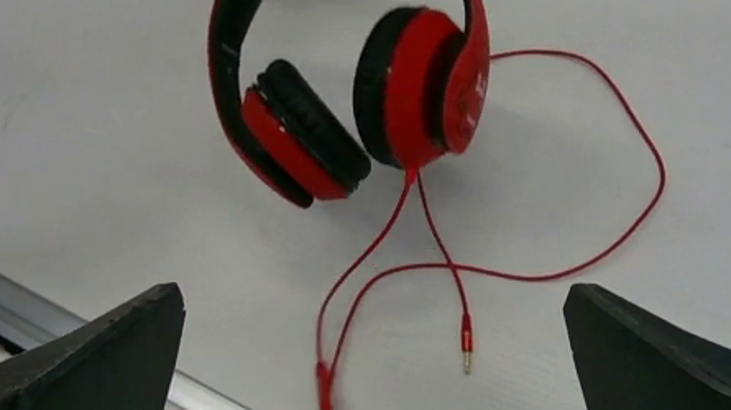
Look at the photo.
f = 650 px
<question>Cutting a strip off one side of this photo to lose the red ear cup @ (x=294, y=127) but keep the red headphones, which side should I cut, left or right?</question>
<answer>left</answer>
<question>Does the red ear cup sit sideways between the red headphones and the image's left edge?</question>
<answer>yes</answer>
